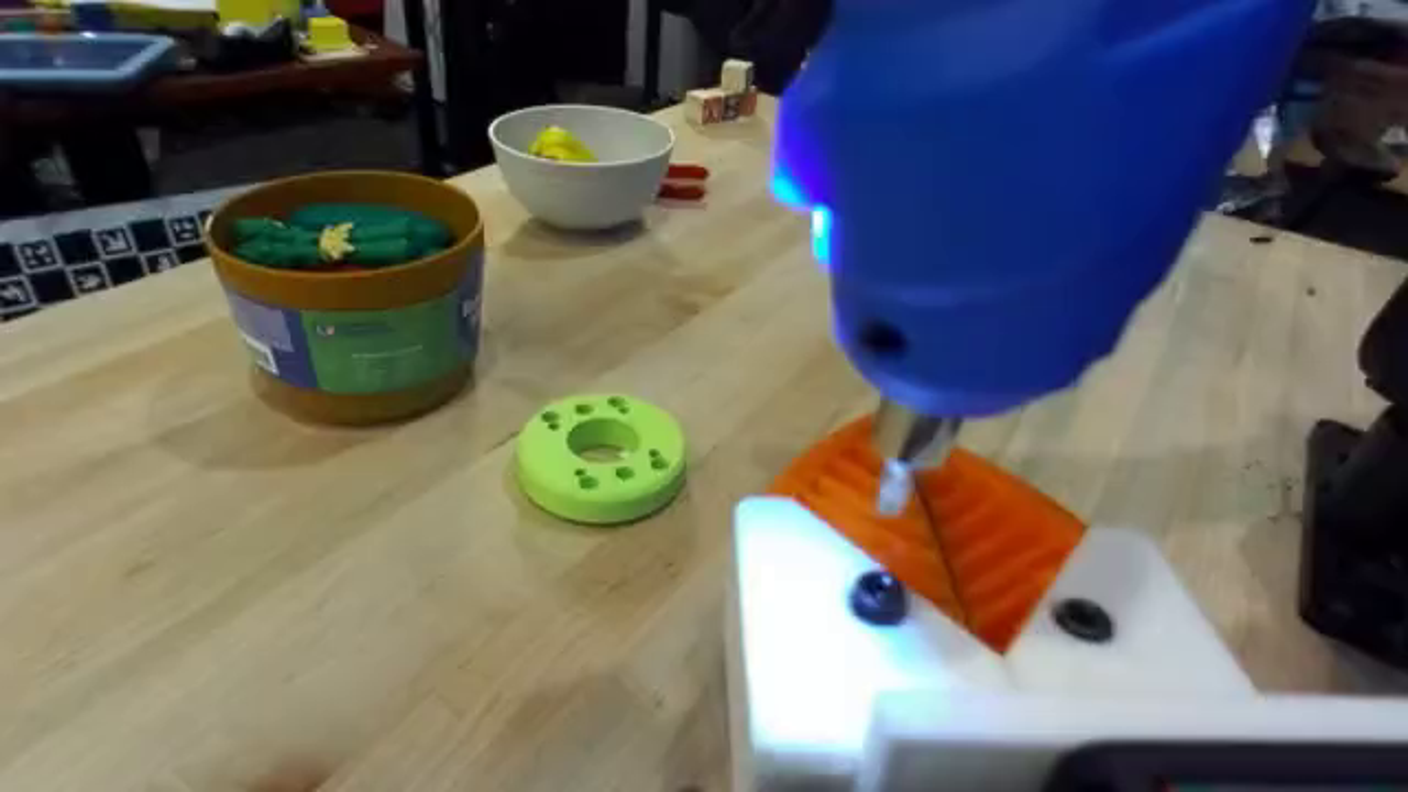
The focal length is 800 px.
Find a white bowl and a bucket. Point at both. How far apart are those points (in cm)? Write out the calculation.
White bowl: pixel (575, 194), depth: about 61.7 cm
Bucket: pixel (359, 337), depth: about 40.2 cm
Gap across the image: about 14.8 cm
Depth gap = 61.7 - 40.2 = 21.5 cm
Straight-line distance = sqrt(gap across the image^2 + depth gap^2) = sqrt(14.8^2 + 21.5^2) = 26.1 cm
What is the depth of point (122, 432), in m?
0.424
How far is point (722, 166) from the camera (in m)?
0.829
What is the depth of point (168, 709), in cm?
30.1
